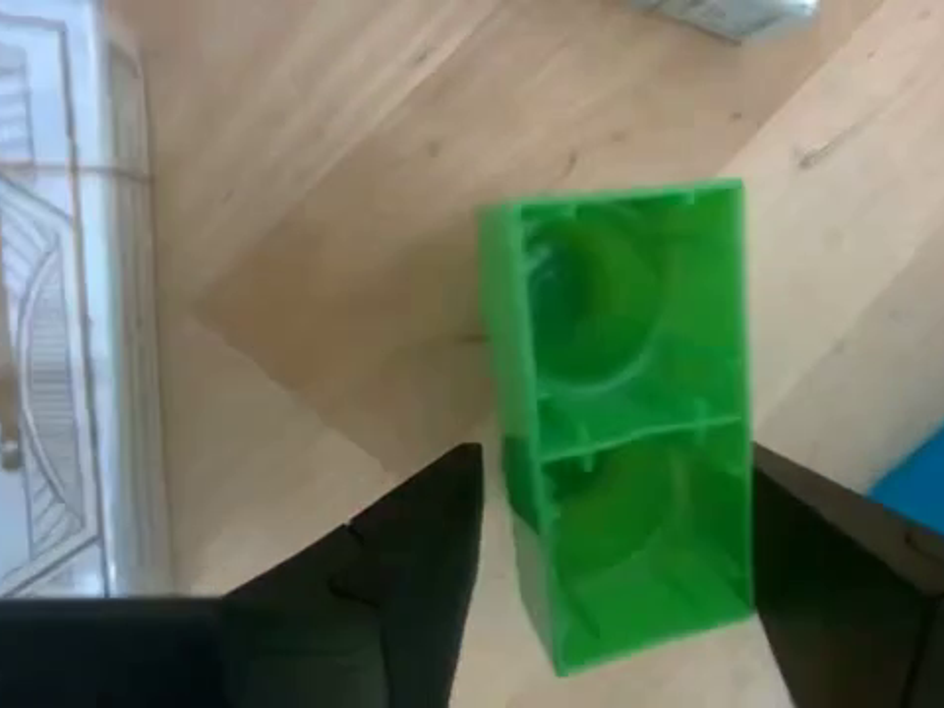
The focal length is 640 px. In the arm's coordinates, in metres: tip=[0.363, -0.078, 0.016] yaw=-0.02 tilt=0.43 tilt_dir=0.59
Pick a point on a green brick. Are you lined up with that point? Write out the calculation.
Green brick: at (618, 404)
Where the gripper would land: (601, 465)
Offset right in the image ≈ -0.002 m
Offset up in the image ≈ 0.013 m
Image right, in the arm's axes = (cos(yaw), sin(yaw)) = (cos(-0.02), sin(-0.02)) = (1.000, -0.020)
Image up, in the arm's axes = (-sin(yaw), cos(yaw)) = (0.020, 1.000)
Move = offset right * image right + offset up * image up = -0.002 * (1.000, -0.020) + 0.013 * (0.020, 1.000) = (-0.002, 0.013) m
New position = tip + move = (0.363, -0.078) + (-0.002, 0.013) = (0.361, -0.065) m
Distance to move = sqrt((-0.002)^2 + 0.013^2) = 0.013 m
Lined up (within 0.02 m)? 0.013 < 0.02, so yes
